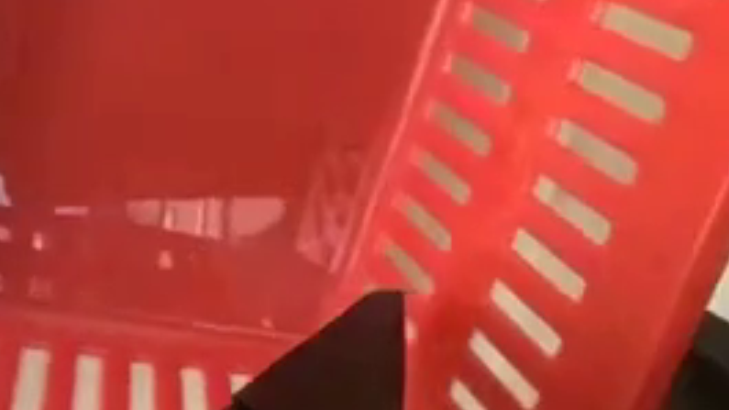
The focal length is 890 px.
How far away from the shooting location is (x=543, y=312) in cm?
10.6

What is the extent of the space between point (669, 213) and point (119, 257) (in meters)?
0.10

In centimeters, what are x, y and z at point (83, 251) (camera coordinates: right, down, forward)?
(-4.5, 0.8, 15.1)

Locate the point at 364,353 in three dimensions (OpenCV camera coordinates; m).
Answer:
(0.000, 0.014, 0.086)

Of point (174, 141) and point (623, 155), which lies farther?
point (174, 141)

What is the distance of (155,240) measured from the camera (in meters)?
0.15

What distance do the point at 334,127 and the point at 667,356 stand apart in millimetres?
78

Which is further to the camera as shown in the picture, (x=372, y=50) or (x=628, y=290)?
(x=372, y=50)

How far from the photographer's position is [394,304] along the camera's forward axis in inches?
3.95

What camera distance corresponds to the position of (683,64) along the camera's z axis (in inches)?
3.55

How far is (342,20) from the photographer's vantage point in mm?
144

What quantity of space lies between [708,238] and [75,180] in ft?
0.33

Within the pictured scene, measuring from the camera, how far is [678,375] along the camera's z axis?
88 mm

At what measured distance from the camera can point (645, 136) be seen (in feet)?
0.31

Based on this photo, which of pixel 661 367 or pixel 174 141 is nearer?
pixel 661 367

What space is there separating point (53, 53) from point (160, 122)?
19mm

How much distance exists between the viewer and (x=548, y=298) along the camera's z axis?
0.11 meters

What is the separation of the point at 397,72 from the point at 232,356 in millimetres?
57

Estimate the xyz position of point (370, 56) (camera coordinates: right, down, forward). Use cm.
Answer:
(0.1, -2.4, 14.7)

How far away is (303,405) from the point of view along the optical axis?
2.94 inches
